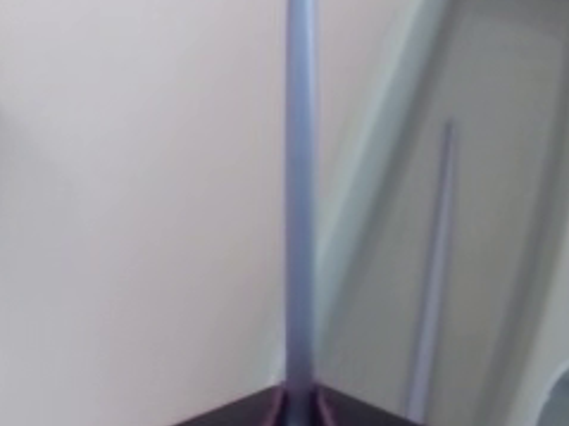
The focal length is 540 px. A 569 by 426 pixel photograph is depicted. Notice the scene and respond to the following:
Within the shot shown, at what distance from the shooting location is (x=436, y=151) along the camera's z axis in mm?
233

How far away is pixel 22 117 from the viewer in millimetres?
295

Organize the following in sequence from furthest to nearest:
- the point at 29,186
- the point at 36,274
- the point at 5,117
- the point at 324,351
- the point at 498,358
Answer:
the point at 5,117 → the point at 29,186 → the point at 36,274 → the point at 324,351 → the point at 498,358

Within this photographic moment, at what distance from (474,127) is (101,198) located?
0.181m

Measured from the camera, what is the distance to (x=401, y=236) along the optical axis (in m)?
0.219

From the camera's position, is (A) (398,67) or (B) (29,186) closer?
(A) (398,67)

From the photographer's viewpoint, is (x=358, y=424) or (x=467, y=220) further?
(x=467, y=220)

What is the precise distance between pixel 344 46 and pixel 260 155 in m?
0.075

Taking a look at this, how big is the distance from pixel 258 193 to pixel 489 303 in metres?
0.110

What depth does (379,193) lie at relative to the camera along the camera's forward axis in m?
0.221

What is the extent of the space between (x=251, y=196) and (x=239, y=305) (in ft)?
0.165

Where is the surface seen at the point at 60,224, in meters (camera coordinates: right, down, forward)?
(-0.112, 0.005, 0.256)

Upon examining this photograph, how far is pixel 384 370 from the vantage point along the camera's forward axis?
0.197 m

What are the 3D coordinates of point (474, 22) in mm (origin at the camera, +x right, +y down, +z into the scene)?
(98, -101, 259)

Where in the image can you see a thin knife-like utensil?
(298, 117)

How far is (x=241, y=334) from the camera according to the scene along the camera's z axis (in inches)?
8.43

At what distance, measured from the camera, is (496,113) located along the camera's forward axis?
23.5 cm

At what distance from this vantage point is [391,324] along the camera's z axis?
0.671ft
